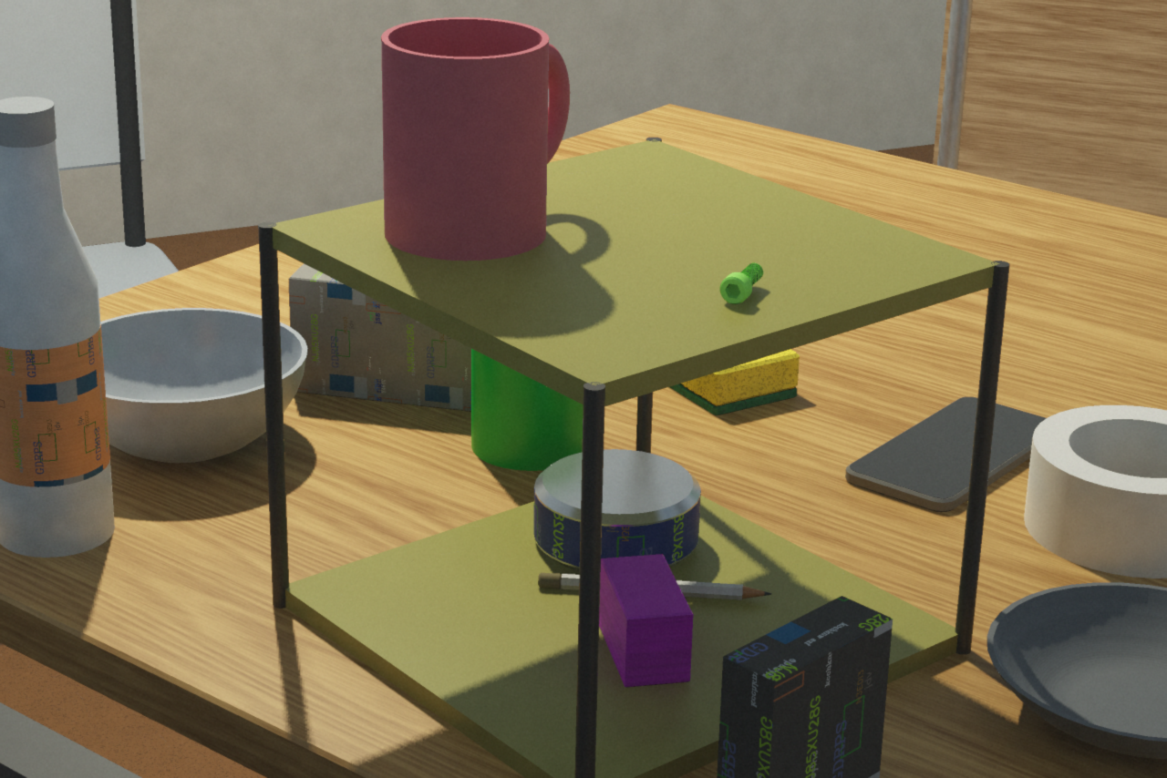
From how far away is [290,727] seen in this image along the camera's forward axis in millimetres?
1001

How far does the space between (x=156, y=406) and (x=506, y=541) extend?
20.7 cm

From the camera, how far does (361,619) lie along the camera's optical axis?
1.073m

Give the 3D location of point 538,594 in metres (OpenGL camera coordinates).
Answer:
(-0.022, -0.101, -1.099)

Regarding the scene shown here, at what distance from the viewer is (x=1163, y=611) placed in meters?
1.072

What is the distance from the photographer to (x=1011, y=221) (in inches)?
65.97

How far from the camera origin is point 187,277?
1.530m

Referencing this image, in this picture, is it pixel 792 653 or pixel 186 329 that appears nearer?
pixel 792 653

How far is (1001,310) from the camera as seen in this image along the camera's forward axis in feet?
3.294

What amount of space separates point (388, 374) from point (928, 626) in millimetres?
399

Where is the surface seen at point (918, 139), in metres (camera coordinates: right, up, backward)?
(0.768, 0.572, -5.121)

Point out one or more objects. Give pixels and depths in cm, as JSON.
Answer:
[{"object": "phone", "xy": [944, 455], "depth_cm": 126.4}, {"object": "block", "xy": [645, 620], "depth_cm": 100.6}]

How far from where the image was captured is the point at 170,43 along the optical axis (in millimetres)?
4305

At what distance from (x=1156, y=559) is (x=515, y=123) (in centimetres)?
41.9

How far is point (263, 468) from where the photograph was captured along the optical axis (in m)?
1.250

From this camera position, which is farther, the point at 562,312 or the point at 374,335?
the point at 374,335

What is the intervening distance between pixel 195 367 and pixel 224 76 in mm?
3143

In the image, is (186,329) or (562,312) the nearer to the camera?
(562,312)
